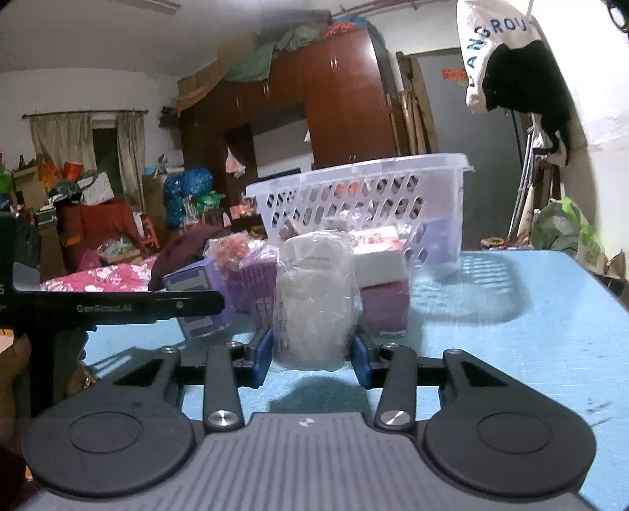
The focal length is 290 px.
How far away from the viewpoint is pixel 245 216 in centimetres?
319.3

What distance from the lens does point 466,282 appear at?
275 mm

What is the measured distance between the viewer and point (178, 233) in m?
3.210

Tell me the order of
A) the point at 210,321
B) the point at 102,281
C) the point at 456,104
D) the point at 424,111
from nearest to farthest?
the point at 210,321 → the point at 102,281 → the point at 456,104 → the point at 424,111

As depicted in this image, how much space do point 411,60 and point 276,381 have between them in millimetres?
3163

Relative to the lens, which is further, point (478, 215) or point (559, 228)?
point (478, 215)

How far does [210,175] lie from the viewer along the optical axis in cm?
320.7

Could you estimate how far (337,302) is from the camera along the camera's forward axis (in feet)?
0.410

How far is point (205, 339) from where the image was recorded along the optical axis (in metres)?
0.250

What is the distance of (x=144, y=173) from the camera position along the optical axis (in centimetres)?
333.4

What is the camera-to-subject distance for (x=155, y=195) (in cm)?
334.4

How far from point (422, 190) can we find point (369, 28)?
9.113 feet

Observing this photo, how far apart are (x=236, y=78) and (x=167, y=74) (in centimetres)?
166.8

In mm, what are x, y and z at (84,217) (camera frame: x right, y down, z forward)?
(-2338, -462, 2323)

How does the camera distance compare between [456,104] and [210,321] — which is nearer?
[210,321]

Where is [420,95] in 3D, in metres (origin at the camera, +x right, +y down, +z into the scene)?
(1.040, -1.592, 2.337)

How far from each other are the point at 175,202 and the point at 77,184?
4.115 ft
